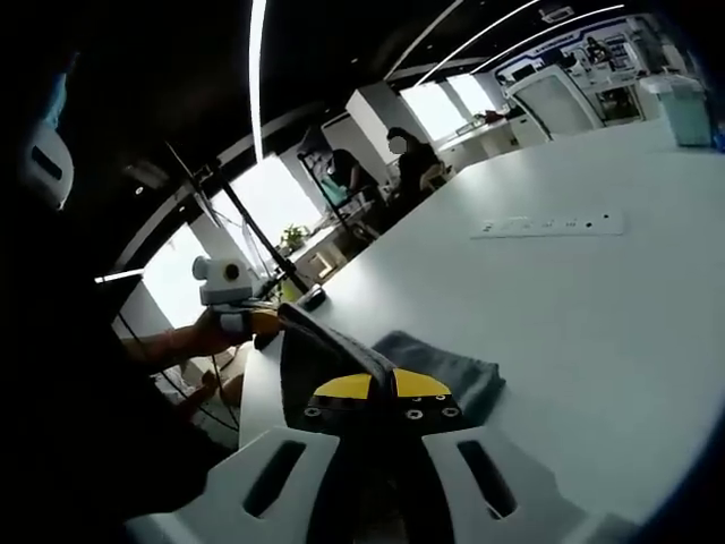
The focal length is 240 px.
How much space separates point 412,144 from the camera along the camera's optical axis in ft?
6.923

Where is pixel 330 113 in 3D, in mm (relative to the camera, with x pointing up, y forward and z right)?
(3115, 4213, -958)

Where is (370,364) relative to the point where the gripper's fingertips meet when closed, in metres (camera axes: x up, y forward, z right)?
(0.004, -0.013, -0.014)

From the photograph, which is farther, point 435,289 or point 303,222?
point 303,222

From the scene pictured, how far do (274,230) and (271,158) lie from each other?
150.4 cm

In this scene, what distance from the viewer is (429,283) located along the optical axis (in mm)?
383

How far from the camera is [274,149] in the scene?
4.159 meters

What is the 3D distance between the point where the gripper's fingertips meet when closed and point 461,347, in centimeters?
13.6

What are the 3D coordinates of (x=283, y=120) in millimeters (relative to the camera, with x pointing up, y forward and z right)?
(2547, 3481, -1647)

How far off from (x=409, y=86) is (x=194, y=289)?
20.715ft

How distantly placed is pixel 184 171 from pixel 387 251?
27.44 inches

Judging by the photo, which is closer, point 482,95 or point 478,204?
point 478,204

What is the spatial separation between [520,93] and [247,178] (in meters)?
4.641

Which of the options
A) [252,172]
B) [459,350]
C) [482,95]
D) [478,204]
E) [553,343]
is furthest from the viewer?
[482,95]

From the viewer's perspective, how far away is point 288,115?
3.412 m

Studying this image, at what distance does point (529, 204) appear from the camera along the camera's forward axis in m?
0.377

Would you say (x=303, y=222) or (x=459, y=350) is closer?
(x=459, y=350)

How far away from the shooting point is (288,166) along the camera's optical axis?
429.6 cm

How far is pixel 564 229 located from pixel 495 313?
0.553ft

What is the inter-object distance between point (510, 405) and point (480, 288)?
17.2 cm

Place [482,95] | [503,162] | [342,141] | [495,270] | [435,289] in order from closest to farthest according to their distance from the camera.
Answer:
1. [495,270]
2. [435,289]
3. [503,162]
4. [342,141]
5. [482,95]

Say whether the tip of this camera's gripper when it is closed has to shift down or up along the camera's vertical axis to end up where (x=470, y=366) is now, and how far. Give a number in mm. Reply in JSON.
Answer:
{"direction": "down", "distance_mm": 33}

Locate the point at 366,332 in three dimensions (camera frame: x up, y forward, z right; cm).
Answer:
(-11.1, 37.4, -1.6)

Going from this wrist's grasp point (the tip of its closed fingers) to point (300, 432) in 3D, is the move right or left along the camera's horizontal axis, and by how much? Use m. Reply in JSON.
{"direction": "left", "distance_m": 0.034}

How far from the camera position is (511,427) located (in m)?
0.125

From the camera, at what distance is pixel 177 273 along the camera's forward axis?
11.382 ft

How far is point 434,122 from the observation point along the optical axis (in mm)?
4591
